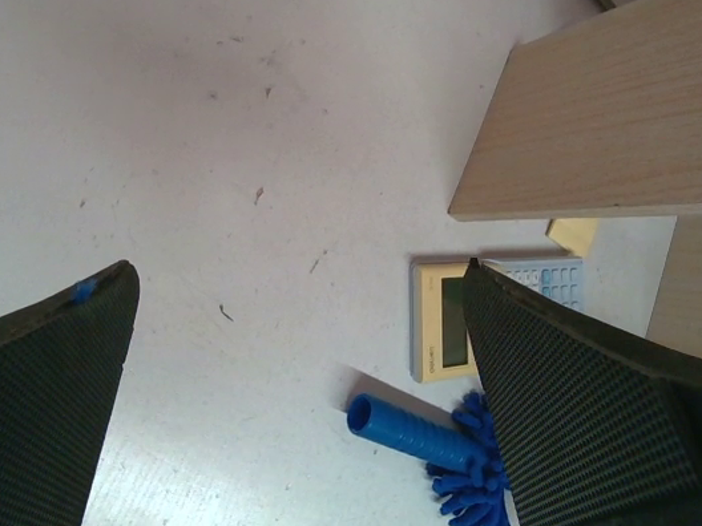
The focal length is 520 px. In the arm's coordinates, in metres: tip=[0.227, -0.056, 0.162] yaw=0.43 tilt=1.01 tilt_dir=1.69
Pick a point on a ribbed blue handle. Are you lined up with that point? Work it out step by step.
Ribbed blue handle: at (374, 420)
Where the gripper would land, going straight down: (175, 259)
Gap right in the picture: about 0.110 m
Gap up in the picture: about -0.093 m
Picture right, in the arm's axes = (cos(yaw), sin(yaw)) = (cos(0.43), sin(0.43)) = (0.909, 0.417)
Picture up, in the arm's axes = (-sin(yaw), cos(yaw)) = (-0.417, 0.909)
Move = gap right * picture right + gap up * picture up = 0.110 * (0.909, 0.417) + (-0.093) * (-0.417, 0.909) = (0.139, -0.039) m
Target = tip + move = (0.227, -0.056) + (0.139, -0.039) = (0.366, -0.095) m
Distance to move = sqrt(0.139^2 + (-0.039)^2) = 0.144 m
Lined up (within 0.02 m)? 0.144 >= 0.02, so no
